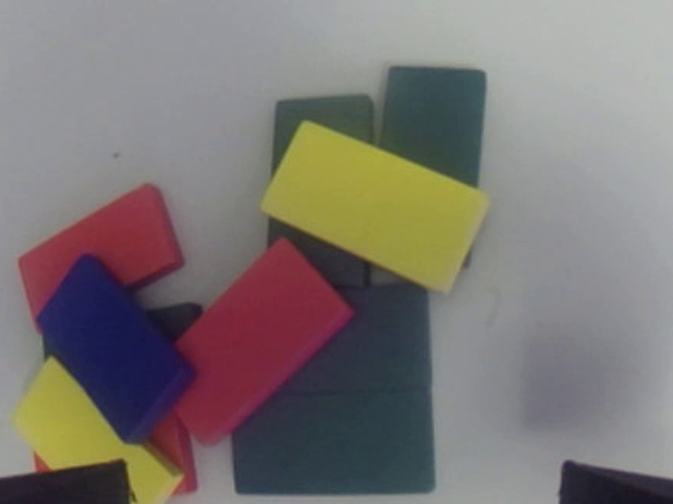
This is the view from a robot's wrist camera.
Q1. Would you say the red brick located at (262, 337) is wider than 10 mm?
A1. yes

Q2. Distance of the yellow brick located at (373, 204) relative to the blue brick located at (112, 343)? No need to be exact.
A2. Roughly 62 mm in a straight line.

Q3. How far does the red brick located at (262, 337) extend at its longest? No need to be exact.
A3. around 43 mm

